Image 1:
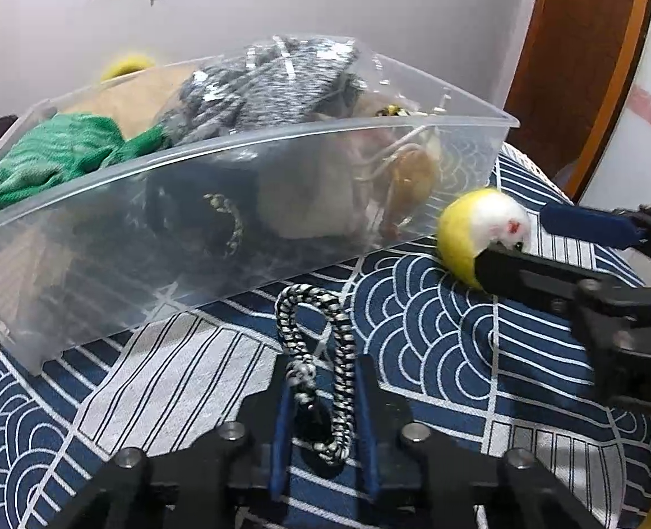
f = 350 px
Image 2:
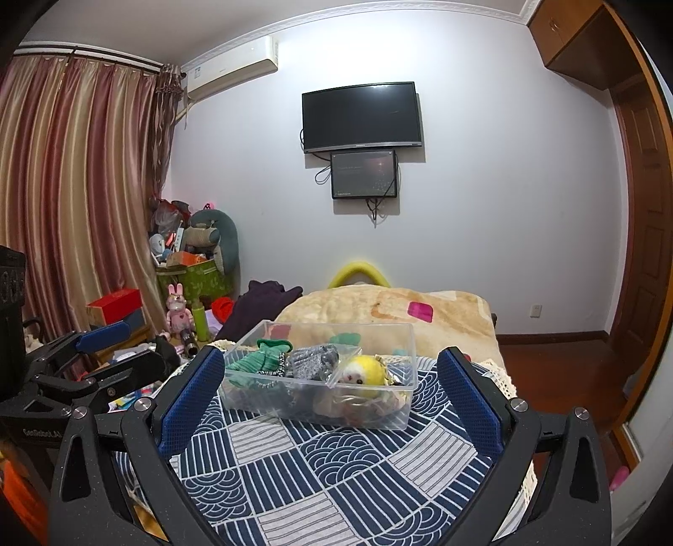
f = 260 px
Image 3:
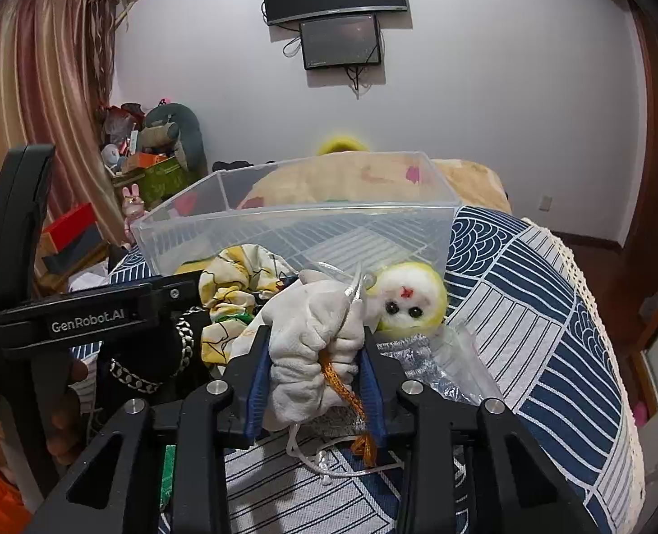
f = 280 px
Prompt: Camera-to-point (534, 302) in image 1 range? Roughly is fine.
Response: 10 cm

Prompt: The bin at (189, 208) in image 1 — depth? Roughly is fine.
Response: 10 cm

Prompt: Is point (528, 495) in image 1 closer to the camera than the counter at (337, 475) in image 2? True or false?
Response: True

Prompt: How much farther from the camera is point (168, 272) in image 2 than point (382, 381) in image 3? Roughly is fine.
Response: 146 cm

